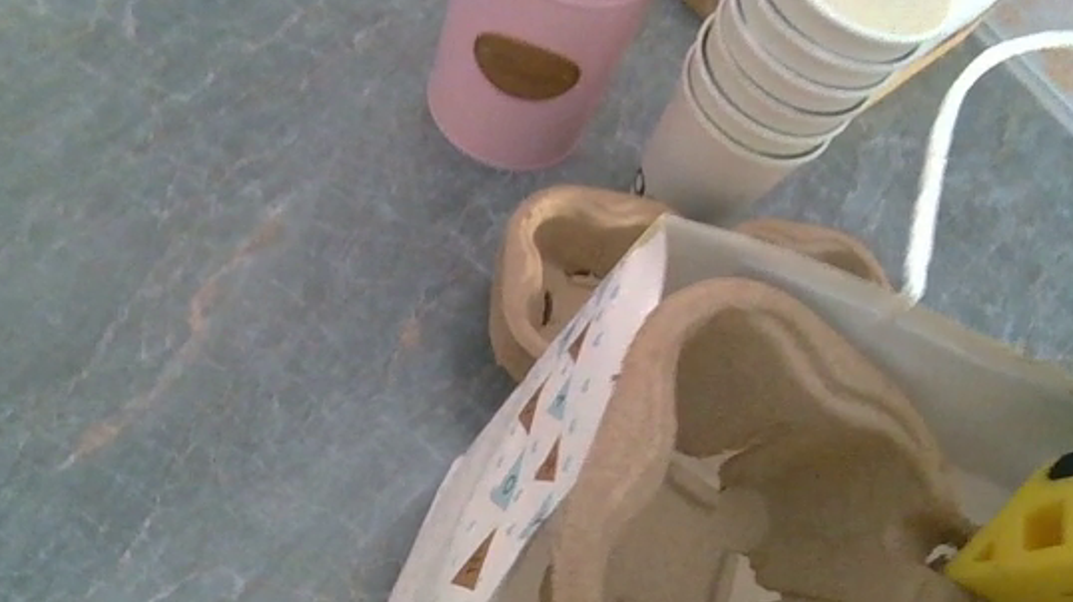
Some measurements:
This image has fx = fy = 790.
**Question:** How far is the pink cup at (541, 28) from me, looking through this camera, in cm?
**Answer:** approx. 38.6cm

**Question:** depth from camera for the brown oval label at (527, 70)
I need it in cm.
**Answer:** approx. 41.3cm

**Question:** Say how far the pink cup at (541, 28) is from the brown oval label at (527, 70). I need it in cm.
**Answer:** approx. 2.9cm

